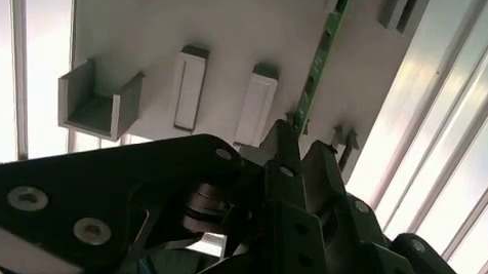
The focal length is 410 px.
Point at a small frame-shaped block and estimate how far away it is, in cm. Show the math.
Pixel: (106, 117)
Opposite edges: (58, 88), (137, 110)
Apparent size = sqrt((137 - 58)**2 + (110 - 88)**2) = 82 px
True size ~ 5.0 cm
Depth = focal length * true size / apparent size = 410 * 5.0 / 82 = 25.0 cm
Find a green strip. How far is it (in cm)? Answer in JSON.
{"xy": [331, 27], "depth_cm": 23.9}
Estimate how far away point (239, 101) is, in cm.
27.7
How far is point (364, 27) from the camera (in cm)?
24.8
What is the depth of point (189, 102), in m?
0.27
